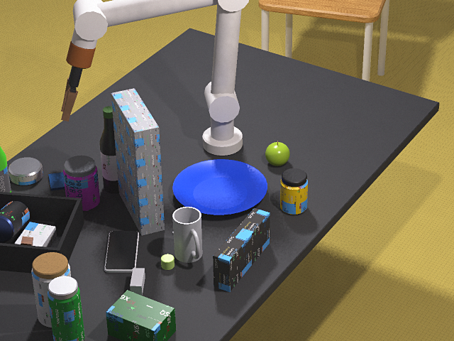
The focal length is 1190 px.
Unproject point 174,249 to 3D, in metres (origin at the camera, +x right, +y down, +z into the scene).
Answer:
(-0.121, 0.184, 2.766)

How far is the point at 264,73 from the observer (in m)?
3.46

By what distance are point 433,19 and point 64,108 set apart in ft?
8.37

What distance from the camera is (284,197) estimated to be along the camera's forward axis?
9.444 ft

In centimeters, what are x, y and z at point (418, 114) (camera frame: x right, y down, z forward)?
(52.6, -15.5, 327.1)

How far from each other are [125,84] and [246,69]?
35.9 cm

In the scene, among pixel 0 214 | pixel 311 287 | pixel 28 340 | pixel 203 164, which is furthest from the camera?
pixel 311 287

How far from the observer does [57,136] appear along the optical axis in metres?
3.21

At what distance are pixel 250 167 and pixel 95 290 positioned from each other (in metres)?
0.57

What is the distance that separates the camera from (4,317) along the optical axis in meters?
2.62

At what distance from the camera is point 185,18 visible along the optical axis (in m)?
5.16

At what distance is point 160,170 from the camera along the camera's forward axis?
9.055 feet

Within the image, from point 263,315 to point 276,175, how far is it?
69.6 centimetres

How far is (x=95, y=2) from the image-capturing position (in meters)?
2.91

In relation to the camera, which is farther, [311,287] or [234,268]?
[311,287]

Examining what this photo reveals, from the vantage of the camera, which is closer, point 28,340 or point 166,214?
point 28,340

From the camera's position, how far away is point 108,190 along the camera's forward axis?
9.795ft
